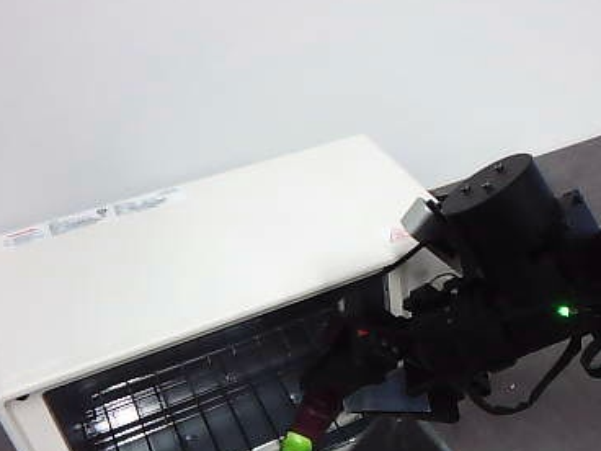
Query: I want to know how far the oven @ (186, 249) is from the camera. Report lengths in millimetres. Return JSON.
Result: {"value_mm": 599}
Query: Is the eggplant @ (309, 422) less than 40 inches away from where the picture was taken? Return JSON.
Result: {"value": true}
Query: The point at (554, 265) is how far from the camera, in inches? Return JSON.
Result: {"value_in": 16.2}
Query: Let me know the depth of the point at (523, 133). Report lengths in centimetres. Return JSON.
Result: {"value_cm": 104.1}
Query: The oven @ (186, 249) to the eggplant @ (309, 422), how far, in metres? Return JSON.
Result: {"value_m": 0.166}
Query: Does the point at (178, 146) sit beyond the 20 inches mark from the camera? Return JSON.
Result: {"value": true}
